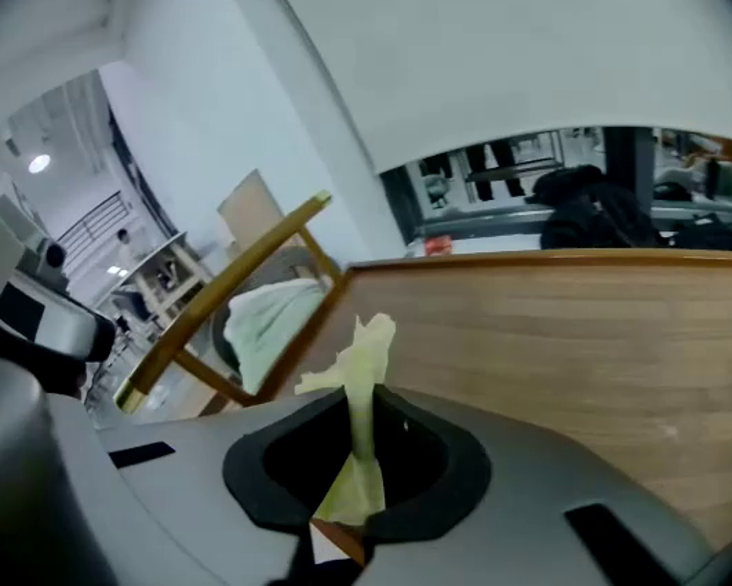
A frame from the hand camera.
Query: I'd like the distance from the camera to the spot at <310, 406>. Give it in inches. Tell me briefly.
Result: The spot at <310, 406> sits 3.3 in from the camera.
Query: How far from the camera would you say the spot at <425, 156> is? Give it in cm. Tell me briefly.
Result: Along the camera's viewing axis, the spot at <425, 156> is 58.5 cm out.
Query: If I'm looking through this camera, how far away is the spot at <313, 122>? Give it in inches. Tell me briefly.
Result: The distance from the camera to the spot at <313, 122> is 19.7 in.
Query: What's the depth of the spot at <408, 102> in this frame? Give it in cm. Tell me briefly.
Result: The spot at <408, 102> appears at a camera distance of 48.5 cm.
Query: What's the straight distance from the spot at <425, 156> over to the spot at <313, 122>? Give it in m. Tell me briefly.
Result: The 3D distance between the spot at <425, 156> and the spot at <313, 122> comes to 0.363 m.
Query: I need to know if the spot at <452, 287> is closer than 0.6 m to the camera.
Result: Yep.
